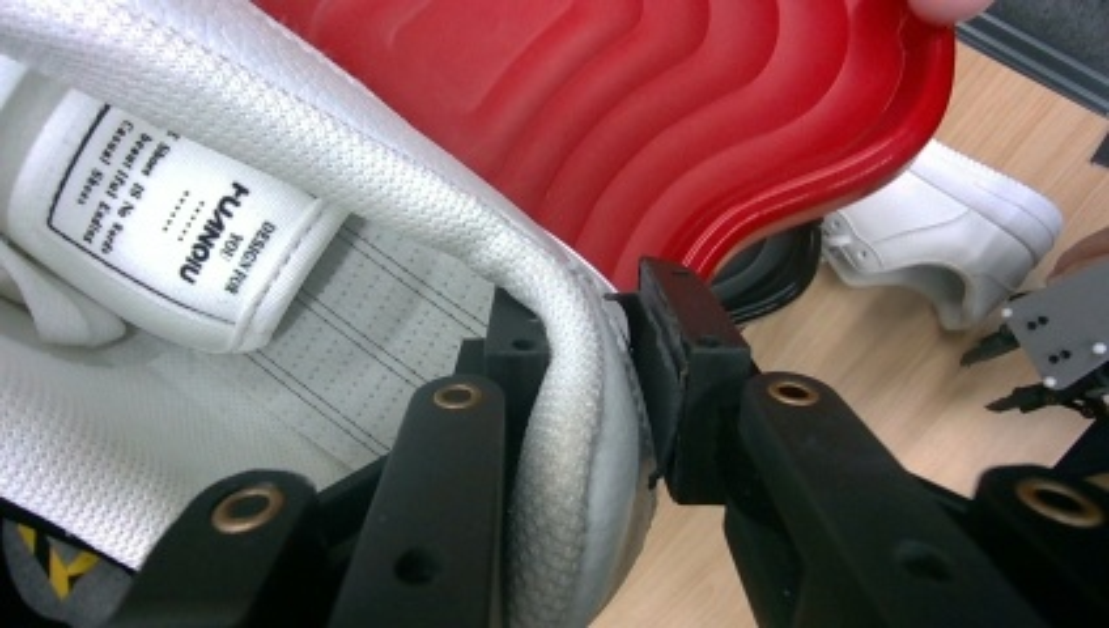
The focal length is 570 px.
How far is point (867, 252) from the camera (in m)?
0.432
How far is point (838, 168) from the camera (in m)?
0.220
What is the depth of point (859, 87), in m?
0.230
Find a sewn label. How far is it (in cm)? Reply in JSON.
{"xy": [179, 215], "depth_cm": 15.2}
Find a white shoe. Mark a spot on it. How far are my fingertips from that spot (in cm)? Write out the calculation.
Where the fingertips would meet: at (579, 289), depth ≈ 10.8 cm
White shoe: at (948, 234), depth ≈ 41.0 cm
Ahead = object depth − fingertip depth = 41.0 − 10.8 = 30.2 cm
Right of the fingertips ≈ 28.1 cm
Down from the fingertips ≈ -5.4 cm
Total distance = √(ahead² + right² + down²) = √(30.2² + 28.1² + (-5.4)²) = 41.6 cm
